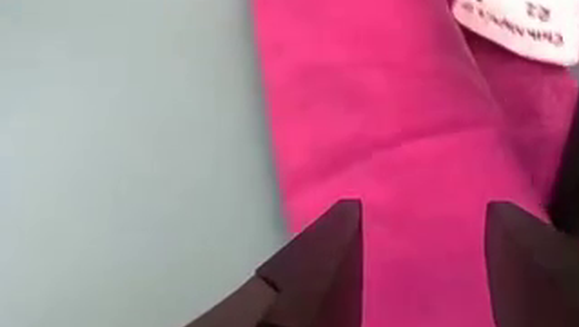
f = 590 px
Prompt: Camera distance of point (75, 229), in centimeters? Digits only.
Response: 19.1

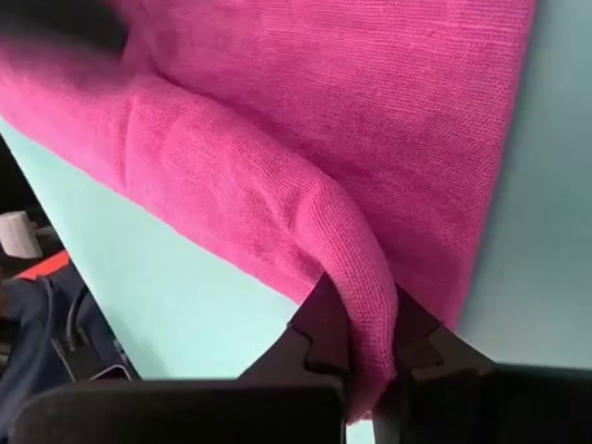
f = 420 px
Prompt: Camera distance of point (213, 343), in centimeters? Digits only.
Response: 23.5

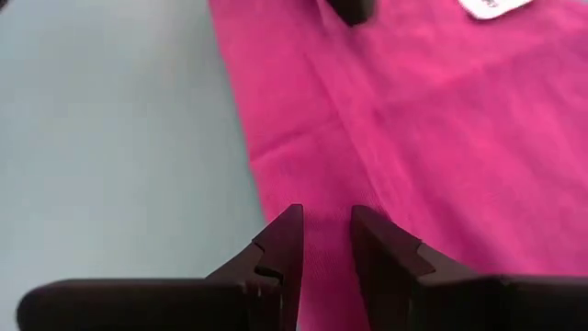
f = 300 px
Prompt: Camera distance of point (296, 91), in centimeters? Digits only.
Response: 15.6

